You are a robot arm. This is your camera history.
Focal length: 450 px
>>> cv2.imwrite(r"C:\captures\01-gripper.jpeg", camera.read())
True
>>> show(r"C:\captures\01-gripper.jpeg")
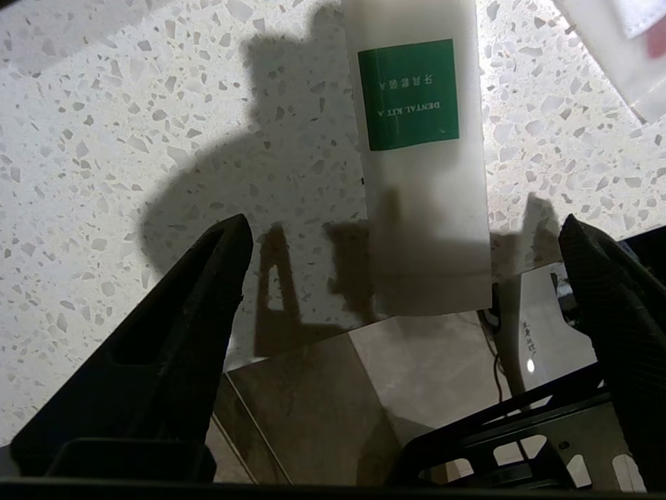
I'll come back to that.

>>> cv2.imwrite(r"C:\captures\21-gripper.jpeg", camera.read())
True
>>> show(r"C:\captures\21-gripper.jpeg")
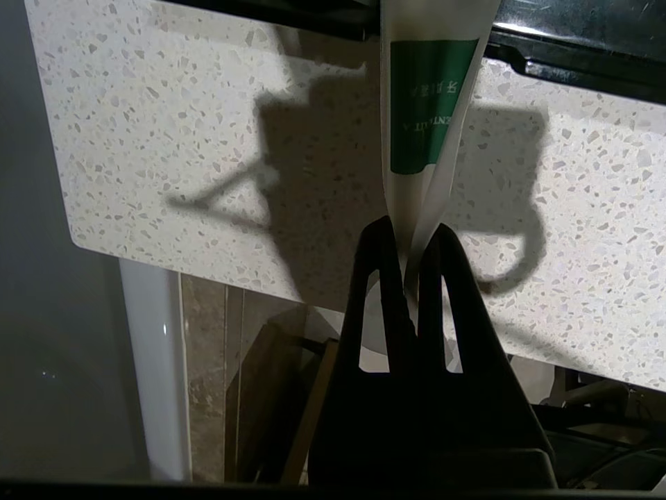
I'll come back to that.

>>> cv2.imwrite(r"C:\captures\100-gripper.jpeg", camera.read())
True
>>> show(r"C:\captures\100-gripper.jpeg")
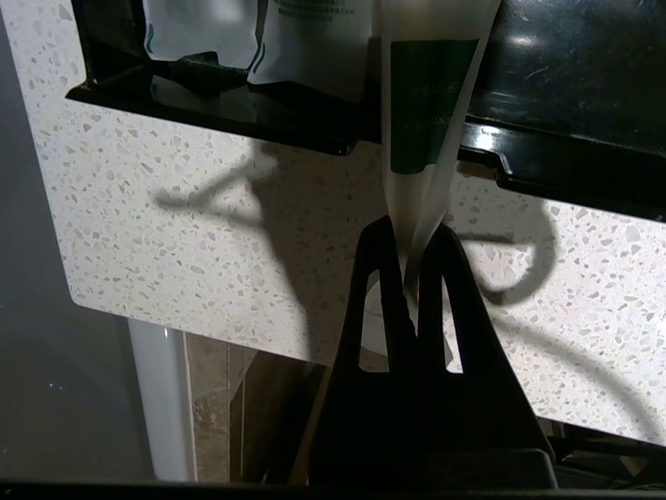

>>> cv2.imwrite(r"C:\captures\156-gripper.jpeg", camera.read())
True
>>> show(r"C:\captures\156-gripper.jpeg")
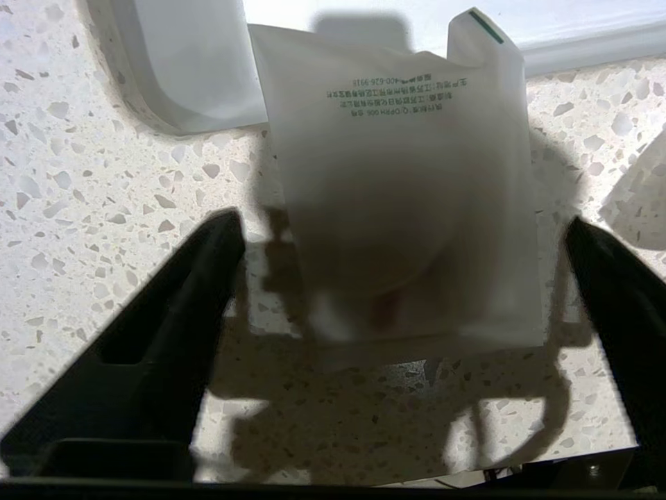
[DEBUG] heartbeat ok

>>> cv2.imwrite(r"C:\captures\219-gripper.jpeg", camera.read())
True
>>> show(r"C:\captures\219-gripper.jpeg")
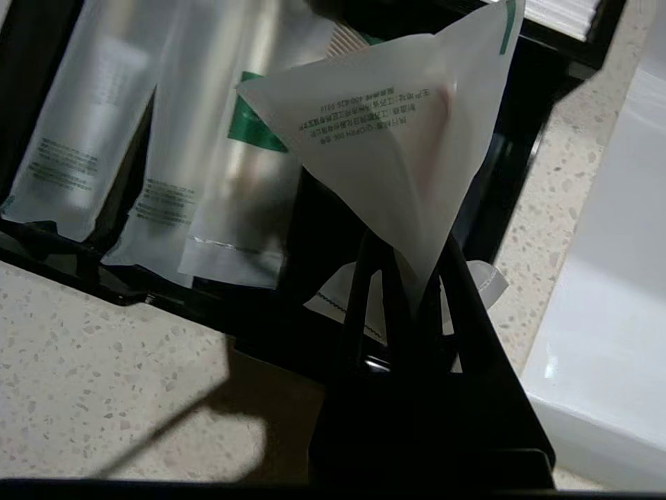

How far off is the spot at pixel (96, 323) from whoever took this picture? 0.218m.
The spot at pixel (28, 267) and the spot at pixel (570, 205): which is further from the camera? The spot at pixel (570, 205).
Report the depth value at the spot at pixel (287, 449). 0.211m.
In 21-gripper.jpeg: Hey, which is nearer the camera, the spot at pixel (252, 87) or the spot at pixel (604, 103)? The spot at pixel (604, 103).
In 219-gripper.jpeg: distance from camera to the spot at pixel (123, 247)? 0.192m.
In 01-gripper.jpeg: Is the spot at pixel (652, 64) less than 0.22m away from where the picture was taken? Yes.
